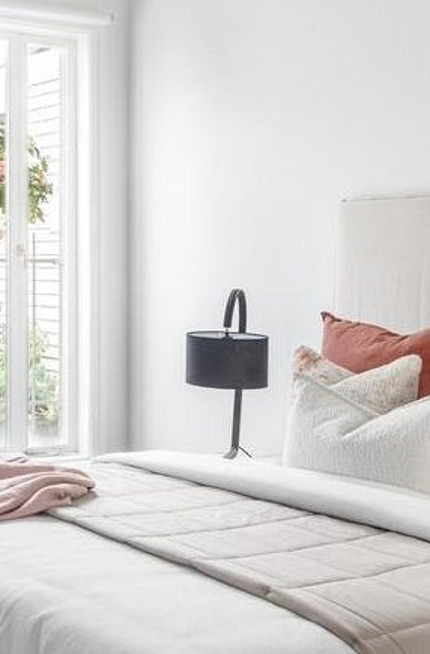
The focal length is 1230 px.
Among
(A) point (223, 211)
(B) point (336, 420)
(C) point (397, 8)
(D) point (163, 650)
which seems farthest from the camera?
(A) point (223, 211)

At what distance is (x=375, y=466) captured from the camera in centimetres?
308

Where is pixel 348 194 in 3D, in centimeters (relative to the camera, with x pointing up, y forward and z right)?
(47, 440, 47)

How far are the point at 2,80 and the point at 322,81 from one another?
1499 millimetres

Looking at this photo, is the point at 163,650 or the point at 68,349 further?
the point at 68,349

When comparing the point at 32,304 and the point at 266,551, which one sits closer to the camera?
the point at 266,551

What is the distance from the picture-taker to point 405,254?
402 cm

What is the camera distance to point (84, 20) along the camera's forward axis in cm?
526

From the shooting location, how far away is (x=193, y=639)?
2107 mm

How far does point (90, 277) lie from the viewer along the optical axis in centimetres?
541

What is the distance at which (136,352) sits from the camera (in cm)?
557

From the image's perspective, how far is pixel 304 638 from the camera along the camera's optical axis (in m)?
2.12

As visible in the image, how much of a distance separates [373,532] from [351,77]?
2083 mm

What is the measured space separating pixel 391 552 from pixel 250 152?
8.32ft

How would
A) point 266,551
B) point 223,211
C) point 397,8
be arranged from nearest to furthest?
point 266,551, point 397,8, point 223,211

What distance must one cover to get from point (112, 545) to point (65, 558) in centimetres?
15

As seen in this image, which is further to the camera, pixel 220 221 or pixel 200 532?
pixel 220 221

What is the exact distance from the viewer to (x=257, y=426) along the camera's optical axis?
4.83 meters

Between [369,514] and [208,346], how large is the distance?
5.60 feet

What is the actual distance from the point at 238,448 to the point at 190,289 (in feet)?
3.06

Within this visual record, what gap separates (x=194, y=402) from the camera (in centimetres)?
521

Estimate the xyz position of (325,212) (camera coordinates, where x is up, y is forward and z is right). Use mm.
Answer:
(419, 4516, 403)

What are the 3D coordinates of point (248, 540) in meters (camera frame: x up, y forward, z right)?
(-0.45, 2.69, 0.07)
